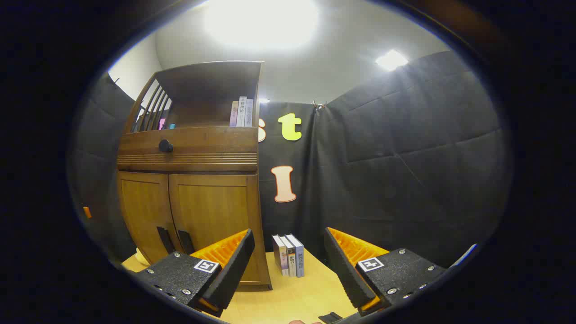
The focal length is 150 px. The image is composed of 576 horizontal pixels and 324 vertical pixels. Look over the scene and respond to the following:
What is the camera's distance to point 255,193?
0.411 meters

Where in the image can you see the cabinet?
(189,179)

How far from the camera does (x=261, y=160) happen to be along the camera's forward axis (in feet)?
4.028

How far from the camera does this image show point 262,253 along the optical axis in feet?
1.293

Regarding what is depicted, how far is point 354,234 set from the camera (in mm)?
833

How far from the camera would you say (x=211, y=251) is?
0.085 meters

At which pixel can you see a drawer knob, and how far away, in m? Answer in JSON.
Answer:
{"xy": [166, 146], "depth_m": 0.321}

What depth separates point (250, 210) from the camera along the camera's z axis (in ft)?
1.316

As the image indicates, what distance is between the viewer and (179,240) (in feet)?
1.052
